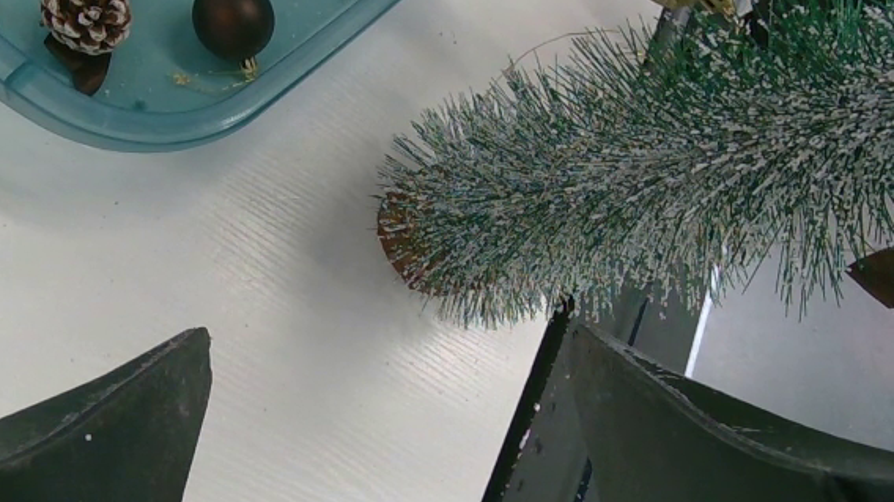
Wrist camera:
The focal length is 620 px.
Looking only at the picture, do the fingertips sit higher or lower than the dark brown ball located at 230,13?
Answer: lower
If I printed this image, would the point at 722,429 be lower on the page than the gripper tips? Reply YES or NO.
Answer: YES
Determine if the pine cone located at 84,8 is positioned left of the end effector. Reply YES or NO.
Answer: YES
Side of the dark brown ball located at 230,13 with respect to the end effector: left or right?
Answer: left
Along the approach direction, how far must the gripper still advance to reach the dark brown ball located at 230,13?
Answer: 25.3 centimeters
